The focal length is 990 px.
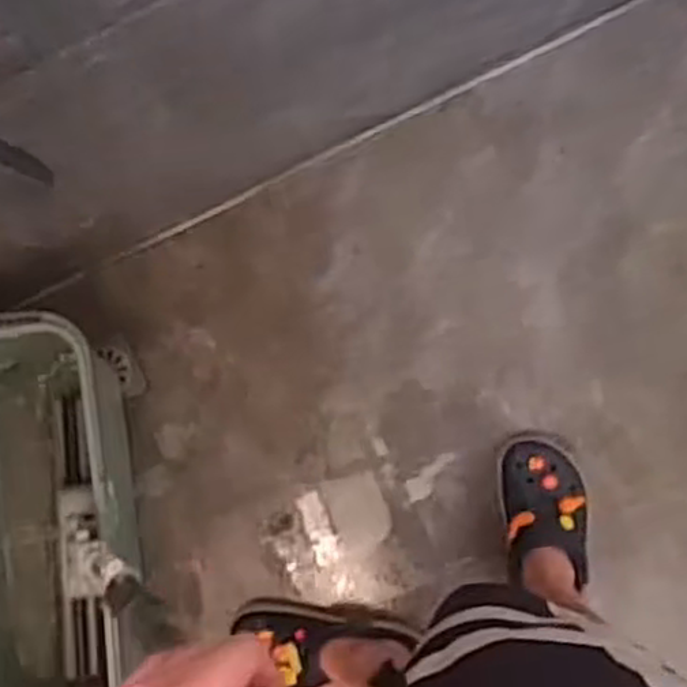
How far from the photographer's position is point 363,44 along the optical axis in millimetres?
1115

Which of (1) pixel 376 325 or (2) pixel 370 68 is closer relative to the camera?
(2) pixel 370 68

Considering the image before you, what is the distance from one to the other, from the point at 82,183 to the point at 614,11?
729 mm

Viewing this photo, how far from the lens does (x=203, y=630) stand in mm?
1378

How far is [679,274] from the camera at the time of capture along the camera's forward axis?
53.70 inches

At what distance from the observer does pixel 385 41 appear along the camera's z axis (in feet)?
3.720

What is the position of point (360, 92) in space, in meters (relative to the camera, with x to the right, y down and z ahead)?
(0.019, -0.301, 1.215)

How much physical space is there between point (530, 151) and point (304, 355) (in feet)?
1.427

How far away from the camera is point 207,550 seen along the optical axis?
1.396 meters

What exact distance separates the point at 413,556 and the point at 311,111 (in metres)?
0.625

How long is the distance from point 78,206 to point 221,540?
1.689 ft

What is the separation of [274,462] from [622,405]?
0.486 m

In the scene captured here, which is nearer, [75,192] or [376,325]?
[75,192]

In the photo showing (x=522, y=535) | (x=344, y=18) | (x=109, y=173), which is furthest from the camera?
(x=522, y=535)

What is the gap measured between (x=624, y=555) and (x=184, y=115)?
803mm

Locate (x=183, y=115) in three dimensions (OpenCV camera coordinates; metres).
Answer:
(-0.174, -0.245, 1.082)

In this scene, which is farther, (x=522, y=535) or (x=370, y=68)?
(x=522, y=535)

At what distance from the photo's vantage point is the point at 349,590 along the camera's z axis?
138.6cm

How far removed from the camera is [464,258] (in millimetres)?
1389

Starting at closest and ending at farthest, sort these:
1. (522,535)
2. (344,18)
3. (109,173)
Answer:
1. (344,18)
2. (109,173)
3. (522,535)

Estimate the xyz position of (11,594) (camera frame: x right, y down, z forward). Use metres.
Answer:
(-0.471, 0.357, 1.370)

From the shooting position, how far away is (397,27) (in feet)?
3.696

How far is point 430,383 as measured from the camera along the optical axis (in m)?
1.402
